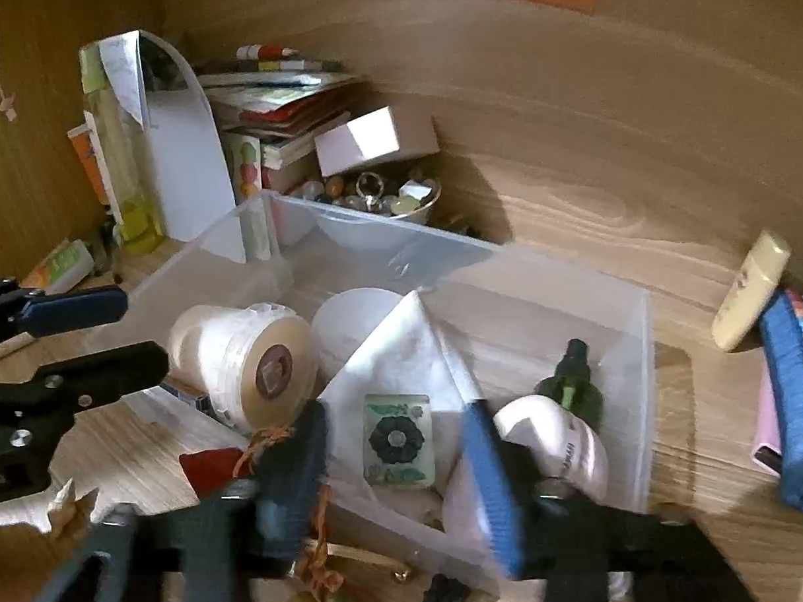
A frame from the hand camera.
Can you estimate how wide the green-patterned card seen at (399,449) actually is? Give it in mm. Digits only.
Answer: 24
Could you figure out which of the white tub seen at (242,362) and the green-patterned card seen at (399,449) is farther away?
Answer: white tub
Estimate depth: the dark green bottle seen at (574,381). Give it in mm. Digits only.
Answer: 204
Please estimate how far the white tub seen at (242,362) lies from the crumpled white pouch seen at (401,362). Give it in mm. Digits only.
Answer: 69
